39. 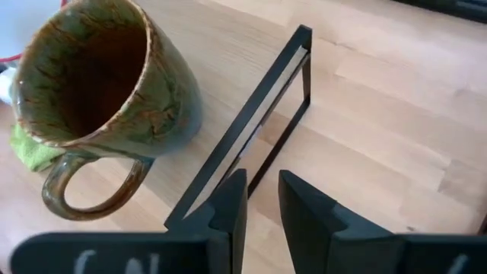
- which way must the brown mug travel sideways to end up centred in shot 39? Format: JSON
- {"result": "right"}
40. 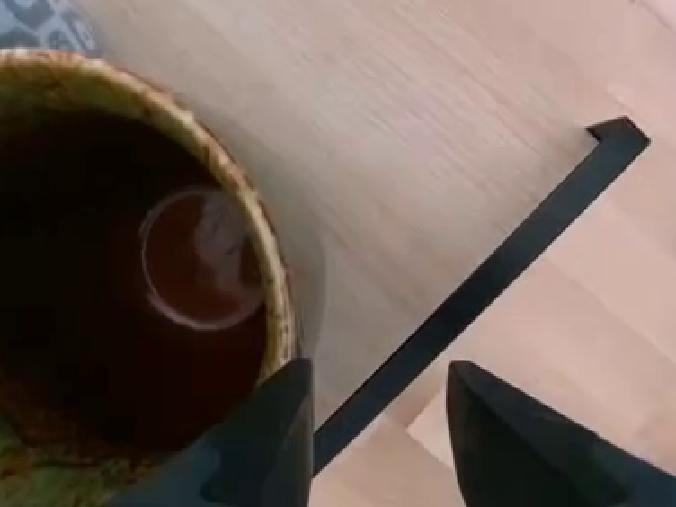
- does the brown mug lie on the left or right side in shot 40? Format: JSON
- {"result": "left"}
